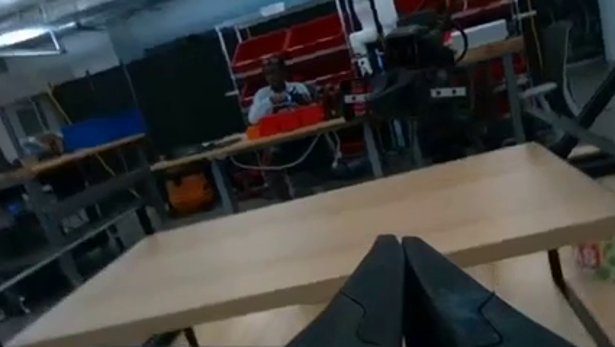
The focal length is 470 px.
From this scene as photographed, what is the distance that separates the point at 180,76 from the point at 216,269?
4149 mm

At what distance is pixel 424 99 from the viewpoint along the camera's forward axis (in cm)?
56.7

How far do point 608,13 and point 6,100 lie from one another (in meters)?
5.279

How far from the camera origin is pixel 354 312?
0.068 metres

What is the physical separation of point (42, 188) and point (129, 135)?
0.689 m

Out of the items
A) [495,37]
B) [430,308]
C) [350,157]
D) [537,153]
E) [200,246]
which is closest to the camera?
[430,308]

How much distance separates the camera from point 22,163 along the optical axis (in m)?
3.586

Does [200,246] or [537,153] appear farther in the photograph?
[200,246]

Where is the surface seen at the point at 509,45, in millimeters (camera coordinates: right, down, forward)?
(1064, -672, 2365)

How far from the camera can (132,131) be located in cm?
381.6

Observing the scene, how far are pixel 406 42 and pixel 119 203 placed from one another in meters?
3.629

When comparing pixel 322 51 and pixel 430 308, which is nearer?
pixel 430 308

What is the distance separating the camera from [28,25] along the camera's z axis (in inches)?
177.49

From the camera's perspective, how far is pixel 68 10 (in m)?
4.535

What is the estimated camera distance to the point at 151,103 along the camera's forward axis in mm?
4265

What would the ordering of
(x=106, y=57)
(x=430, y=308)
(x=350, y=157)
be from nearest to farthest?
(x=430, y=308), (x=350, y=157), (x=106, y=57)

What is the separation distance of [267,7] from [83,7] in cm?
166.0

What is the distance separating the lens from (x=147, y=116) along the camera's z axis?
4.252 m

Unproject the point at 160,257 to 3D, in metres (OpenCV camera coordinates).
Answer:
(-0.126, 0.073, 0.424)

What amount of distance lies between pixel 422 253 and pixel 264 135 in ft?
10.559

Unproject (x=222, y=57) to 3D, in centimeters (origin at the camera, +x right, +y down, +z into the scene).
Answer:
(-72.5, -101.2, 424.4)

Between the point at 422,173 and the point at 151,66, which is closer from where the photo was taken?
the point at 422,173

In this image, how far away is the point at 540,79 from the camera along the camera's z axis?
2951 millimetres
